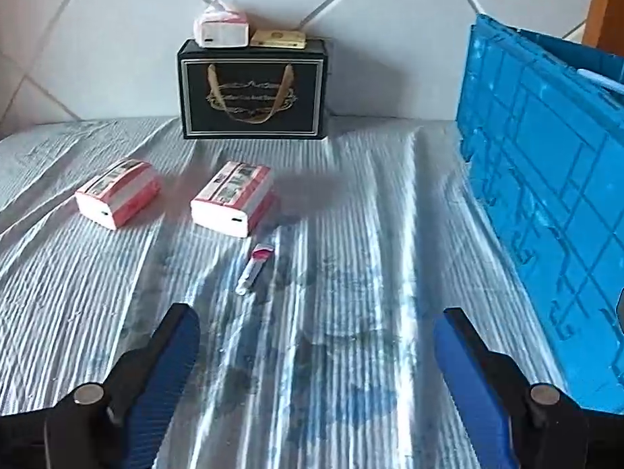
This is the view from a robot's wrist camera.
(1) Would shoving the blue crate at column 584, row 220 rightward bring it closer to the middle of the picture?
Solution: No
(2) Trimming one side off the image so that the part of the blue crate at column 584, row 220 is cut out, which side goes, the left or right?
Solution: Right
